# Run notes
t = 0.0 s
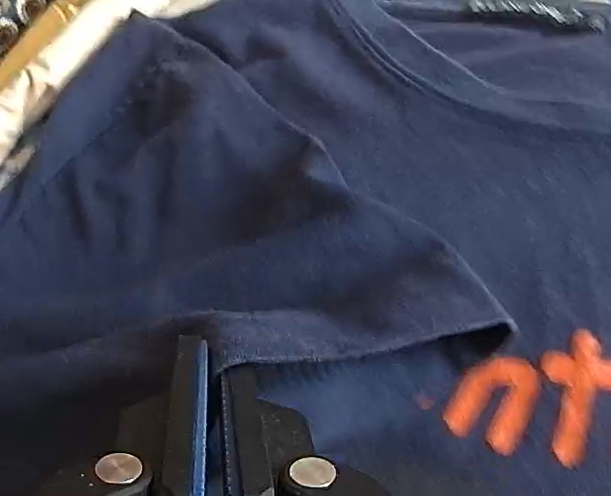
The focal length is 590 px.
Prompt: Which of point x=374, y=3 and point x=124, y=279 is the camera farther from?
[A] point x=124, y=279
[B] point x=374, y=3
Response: [B] point x=374, y=3

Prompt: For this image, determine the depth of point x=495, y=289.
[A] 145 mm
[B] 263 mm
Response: [A] 145 mm

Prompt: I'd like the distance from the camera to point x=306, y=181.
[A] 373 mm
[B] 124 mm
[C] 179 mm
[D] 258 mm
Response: [C] 179 mm

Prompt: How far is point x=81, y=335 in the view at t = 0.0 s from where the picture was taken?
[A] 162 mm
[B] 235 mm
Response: [A] 162 mm

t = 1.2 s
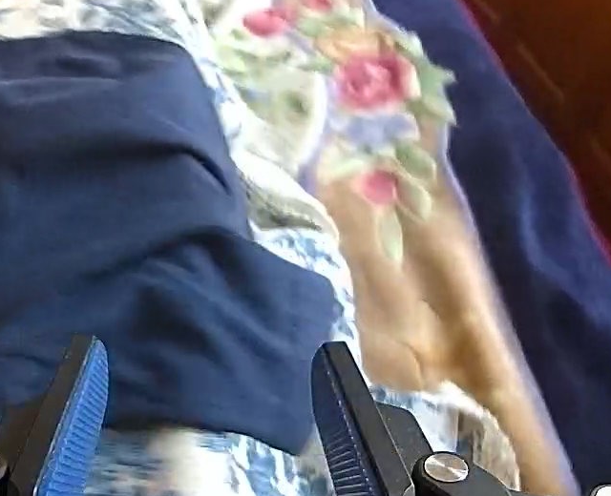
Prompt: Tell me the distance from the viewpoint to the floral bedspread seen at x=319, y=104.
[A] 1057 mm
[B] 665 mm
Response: [B] 665 mm

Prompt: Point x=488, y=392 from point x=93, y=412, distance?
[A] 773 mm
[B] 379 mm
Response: [B] 379 mm

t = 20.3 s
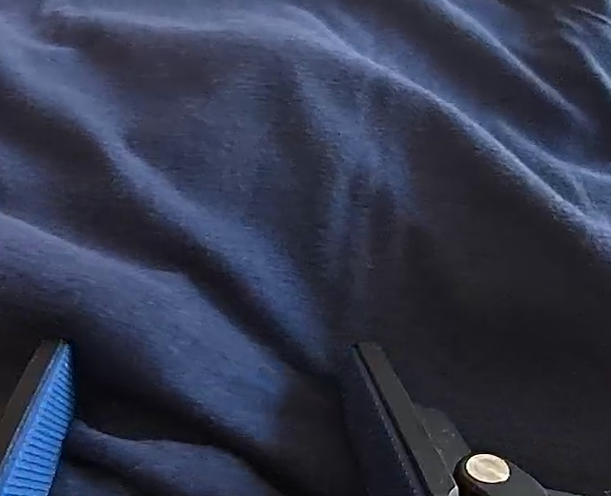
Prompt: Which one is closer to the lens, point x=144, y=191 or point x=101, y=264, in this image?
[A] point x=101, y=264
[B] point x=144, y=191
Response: [A] point x=101, y=264

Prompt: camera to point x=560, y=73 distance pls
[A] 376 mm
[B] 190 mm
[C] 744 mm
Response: [B] 190 mm

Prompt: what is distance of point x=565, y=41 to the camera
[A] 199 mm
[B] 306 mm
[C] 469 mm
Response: [A] 199 mm

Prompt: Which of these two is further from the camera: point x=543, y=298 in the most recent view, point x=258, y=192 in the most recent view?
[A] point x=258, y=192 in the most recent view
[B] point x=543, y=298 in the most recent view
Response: [A] point x=258, y=192 in the most recent view

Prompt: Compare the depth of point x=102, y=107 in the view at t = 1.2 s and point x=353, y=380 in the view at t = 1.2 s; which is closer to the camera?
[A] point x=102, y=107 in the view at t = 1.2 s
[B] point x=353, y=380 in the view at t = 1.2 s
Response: [B] point x=353, y=380 in the view at t = 1.2 s

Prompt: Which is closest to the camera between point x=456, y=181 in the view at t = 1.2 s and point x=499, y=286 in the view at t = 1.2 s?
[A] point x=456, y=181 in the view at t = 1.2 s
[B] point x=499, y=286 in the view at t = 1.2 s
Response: [B] point x=499, y=286 in the view at t = 1.2 s

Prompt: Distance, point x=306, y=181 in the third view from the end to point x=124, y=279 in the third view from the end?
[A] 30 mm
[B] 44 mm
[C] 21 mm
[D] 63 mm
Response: [D] 63 mm

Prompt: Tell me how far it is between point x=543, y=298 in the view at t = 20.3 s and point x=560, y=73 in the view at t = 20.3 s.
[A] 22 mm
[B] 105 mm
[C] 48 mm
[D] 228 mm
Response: [B] 105 mm

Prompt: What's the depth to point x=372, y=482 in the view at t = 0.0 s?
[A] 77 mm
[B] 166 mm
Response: [A] 77 mm

